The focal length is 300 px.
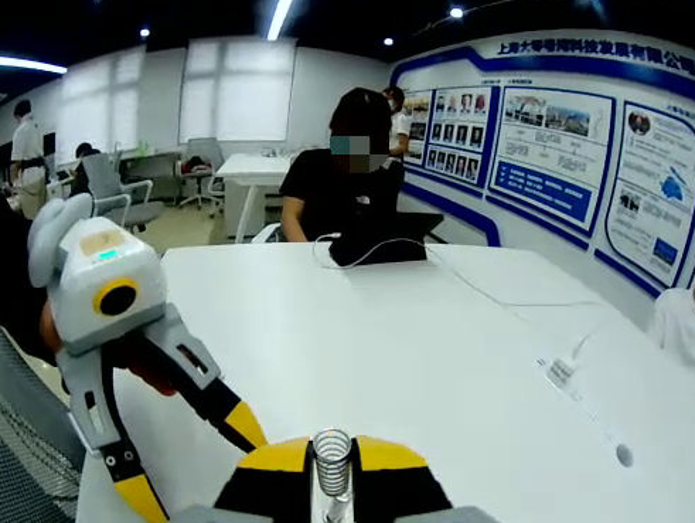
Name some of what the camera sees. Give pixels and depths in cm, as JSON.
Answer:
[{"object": "loose spring", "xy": [331, 465], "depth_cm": 10.4}]

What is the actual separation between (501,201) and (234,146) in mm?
3628

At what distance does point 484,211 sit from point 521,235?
0.519m

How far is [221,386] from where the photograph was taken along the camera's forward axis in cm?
16.3

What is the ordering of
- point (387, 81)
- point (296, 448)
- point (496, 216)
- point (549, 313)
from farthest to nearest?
point (387, 81) → point (496, 216) → point (549, 313) → point (296, 448)

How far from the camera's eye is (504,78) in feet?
7.161

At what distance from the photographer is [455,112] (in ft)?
9.694

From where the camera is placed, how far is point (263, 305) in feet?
1.416

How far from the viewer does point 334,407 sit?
27.5cm

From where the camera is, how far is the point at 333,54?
152.68 inches

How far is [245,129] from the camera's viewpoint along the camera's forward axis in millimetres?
3959

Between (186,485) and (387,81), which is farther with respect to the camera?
(387,81)

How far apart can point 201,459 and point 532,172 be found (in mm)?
2715

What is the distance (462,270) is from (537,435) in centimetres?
46.3

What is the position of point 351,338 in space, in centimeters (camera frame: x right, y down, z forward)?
(0.6, 10.1, 38.9)

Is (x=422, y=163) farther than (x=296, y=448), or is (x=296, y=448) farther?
(x=422, y=163)

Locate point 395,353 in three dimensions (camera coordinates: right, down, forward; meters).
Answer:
(0.063, 0.117, 0.367)

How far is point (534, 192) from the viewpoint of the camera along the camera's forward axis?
6.922 ft
